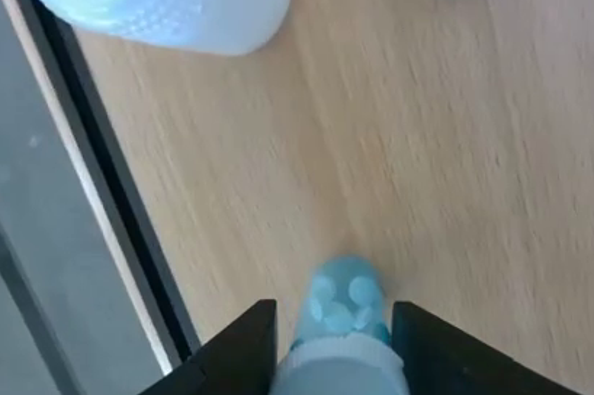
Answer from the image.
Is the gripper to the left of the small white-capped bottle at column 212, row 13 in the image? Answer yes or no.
no
